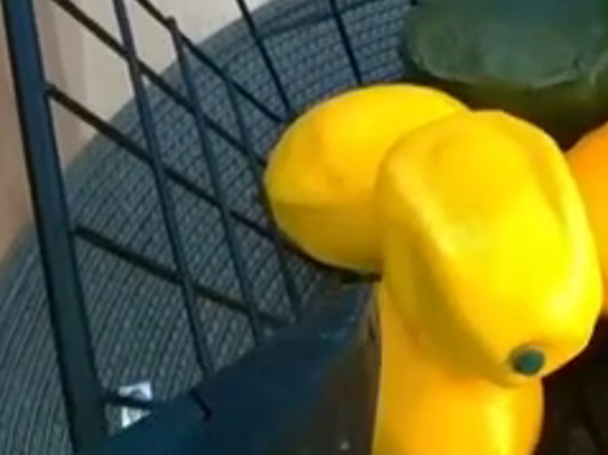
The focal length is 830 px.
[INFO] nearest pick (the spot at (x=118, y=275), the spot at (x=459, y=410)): spot at (x=459, y=410)
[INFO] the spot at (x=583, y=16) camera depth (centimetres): 22.5
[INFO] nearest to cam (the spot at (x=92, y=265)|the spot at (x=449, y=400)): spot at (x=449, y=400)
